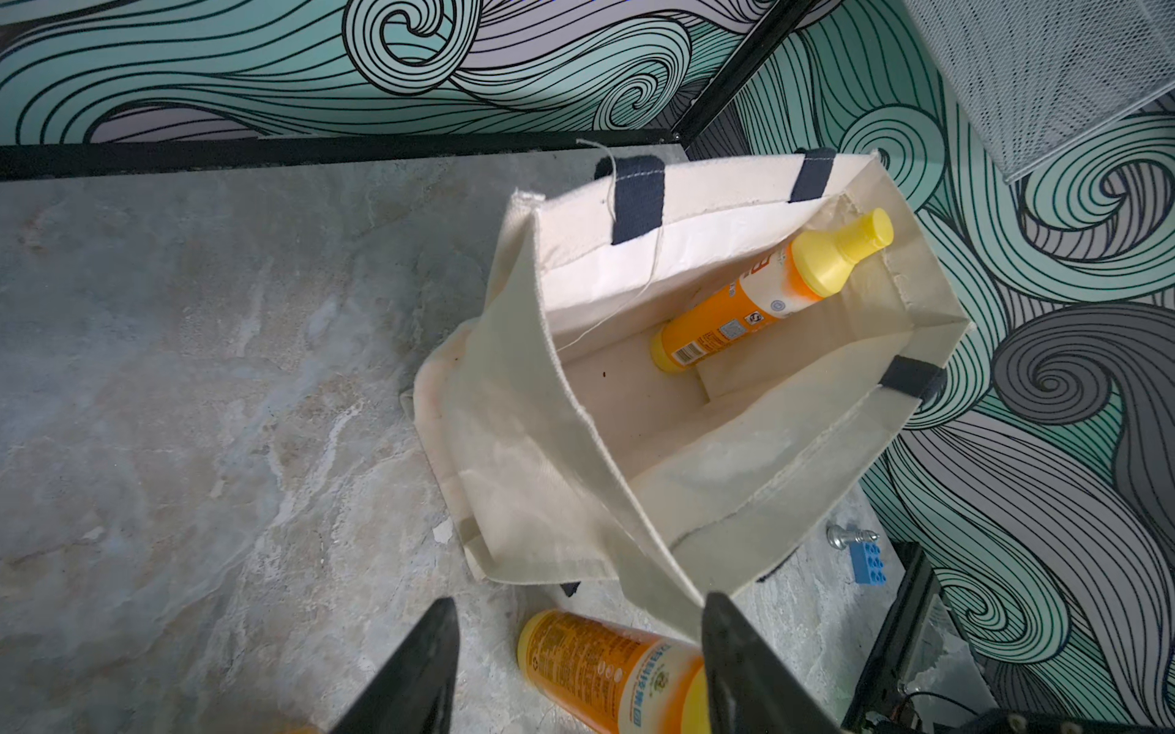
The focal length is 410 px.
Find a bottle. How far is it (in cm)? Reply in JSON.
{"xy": [805, 271], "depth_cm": 32.2}
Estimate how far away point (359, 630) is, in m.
0.274
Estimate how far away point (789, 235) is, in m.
0.331
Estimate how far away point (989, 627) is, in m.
0.611
